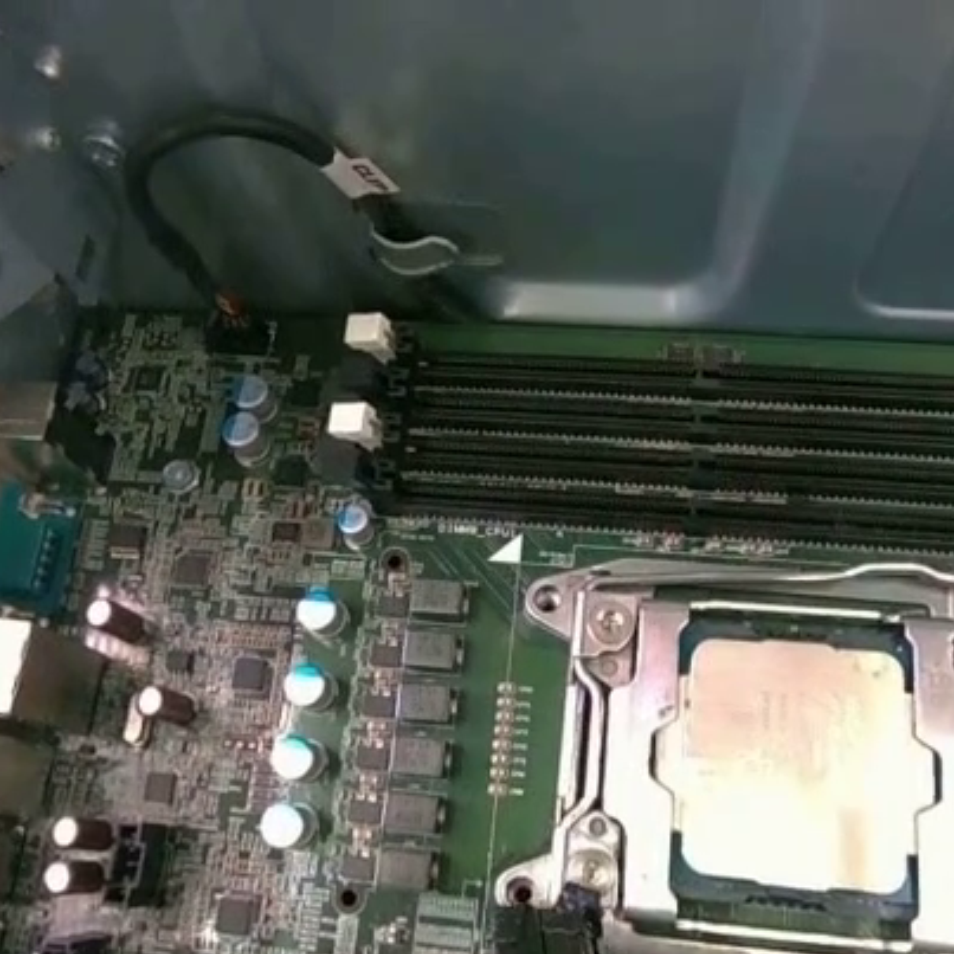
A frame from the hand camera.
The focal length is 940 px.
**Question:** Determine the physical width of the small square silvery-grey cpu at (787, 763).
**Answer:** 2.0 inches

